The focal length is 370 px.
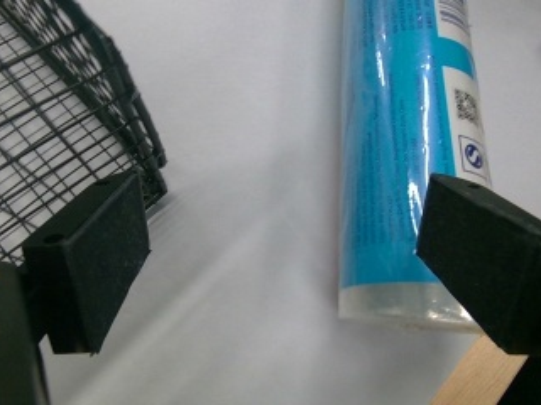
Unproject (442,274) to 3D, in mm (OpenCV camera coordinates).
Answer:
(43, 18, 93)

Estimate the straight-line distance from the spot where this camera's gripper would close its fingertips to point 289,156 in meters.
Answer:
0.090

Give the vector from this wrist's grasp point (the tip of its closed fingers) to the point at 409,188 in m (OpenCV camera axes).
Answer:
(0.050, -0.001, 0.029)

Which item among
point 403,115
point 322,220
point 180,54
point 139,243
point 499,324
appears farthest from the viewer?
point 180,54

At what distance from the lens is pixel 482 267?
0.262 ft

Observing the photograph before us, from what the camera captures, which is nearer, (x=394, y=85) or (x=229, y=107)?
(x=394, y=85)

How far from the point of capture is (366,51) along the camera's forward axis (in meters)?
0.171

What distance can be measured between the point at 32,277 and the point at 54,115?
148mm

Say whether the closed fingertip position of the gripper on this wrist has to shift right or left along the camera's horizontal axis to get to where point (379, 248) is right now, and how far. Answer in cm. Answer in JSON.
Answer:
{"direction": "right", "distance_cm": 3.8}

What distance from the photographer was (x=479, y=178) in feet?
0.459

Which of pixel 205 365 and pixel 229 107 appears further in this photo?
pixel 229 107

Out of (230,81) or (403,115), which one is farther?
(230,81)

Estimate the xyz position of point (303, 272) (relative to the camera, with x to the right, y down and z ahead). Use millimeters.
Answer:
(16, 34, 176)

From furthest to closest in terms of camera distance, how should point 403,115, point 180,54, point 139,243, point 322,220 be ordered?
point 180,54 → point 322,220 → point 403,115 → point 139,243

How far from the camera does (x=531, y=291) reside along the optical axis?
70 mm

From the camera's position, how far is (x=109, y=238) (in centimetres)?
8.1

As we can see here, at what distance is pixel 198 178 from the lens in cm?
18.7

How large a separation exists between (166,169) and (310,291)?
0.308ft

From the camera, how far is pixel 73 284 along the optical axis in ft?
0.220

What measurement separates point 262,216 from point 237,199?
1.5 centimetres

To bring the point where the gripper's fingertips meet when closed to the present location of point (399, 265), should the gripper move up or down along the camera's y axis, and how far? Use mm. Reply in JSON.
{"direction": "down", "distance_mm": 26}

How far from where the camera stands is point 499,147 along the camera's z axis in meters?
0.210

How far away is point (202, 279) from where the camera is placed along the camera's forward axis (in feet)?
0.559

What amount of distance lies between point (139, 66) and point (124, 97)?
115 millimetres

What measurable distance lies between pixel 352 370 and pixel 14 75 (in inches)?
8.93

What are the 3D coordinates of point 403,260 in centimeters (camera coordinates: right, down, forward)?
(4.6, 2.0, 12.8)
